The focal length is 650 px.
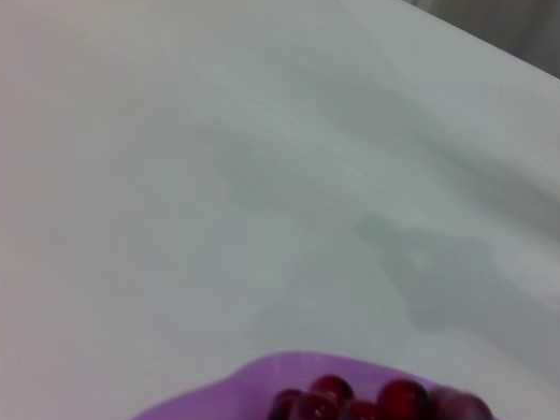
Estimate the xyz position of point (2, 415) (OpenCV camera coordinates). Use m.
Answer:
(-0.124, 0.092, 0.296)

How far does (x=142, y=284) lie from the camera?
0.362 metres

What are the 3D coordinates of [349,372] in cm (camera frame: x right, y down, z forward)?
(3.7, 8.6, 35.0)

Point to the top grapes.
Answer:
[389, 417]

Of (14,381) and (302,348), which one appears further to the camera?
(302,348)

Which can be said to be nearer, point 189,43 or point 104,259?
point 104,259

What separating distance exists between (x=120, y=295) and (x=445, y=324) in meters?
0.189

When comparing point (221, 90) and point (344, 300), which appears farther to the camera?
point (221, 90)

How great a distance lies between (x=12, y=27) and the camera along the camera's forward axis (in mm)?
499

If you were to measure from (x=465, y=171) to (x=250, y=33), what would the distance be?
22.0 centimetres

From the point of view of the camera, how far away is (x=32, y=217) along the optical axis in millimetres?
377

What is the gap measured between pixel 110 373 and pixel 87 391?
14 mm

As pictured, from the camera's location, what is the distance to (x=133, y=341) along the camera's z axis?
337 millimetres

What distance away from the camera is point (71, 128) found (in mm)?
437

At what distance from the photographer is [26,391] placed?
30.6 cm

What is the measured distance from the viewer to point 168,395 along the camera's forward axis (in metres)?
0.321

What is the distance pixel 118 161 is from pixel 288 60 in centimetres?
19.7

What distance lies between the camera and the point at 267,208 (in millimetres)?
425
